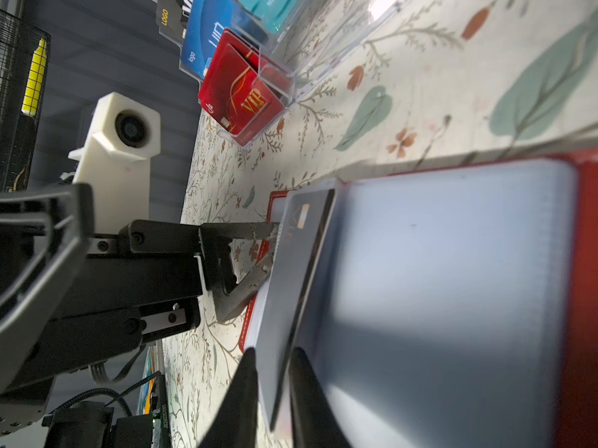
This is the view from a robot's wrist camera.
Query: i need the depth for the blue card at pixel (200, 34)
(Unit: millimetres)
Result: about 183 mm
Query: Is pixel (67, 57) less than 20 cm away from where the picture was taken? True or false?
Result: false
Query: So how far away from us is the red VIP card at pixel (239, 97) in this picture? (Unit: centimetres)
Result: about 19.6 cm
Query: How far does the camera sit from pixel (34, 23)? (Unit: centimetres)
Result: about 44.0 cm
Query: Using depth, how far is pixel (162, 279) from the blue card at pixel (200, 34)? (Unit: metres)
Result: about 0.171 m
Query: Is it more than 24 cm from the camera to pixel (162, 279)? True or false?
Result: false
